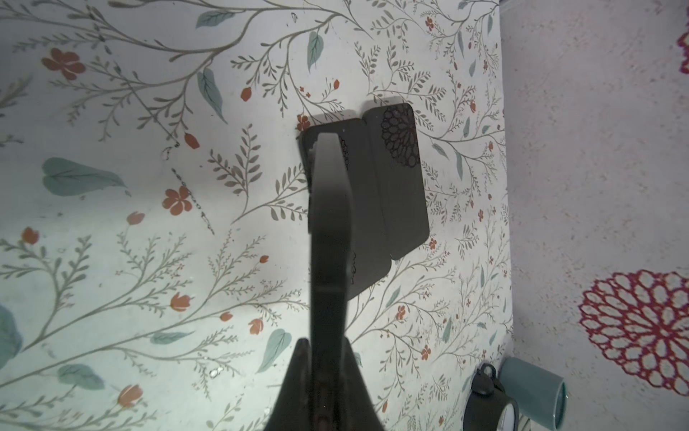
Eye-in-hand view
Please tell me the depth of the point at 392,45 as seen from the camera. No need to be exact.
=> 254 millimeters
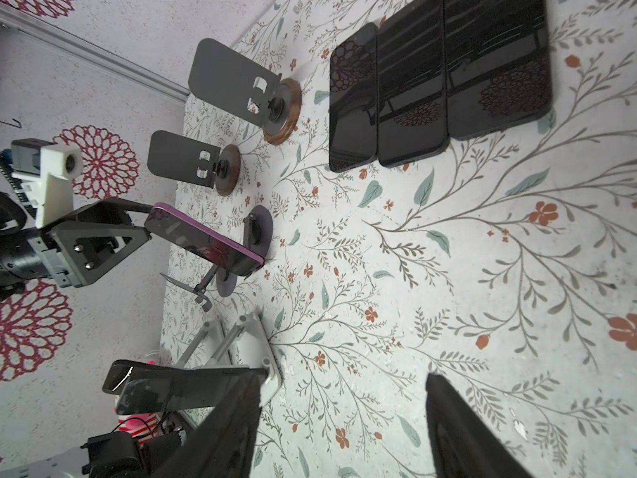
Please tell me the depth of the point at 304,328 as seen from the camera. No need to be exact.
=> 344 millimeters
